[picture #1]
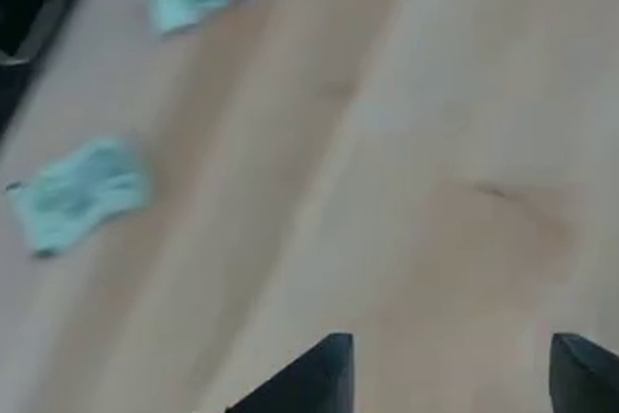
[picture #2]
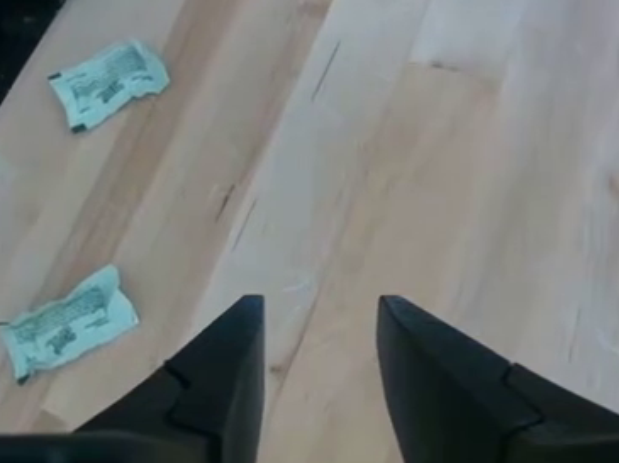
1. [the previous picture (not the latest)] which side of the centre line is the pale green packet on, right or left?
Left
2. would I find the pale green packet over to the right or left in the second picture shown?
Left
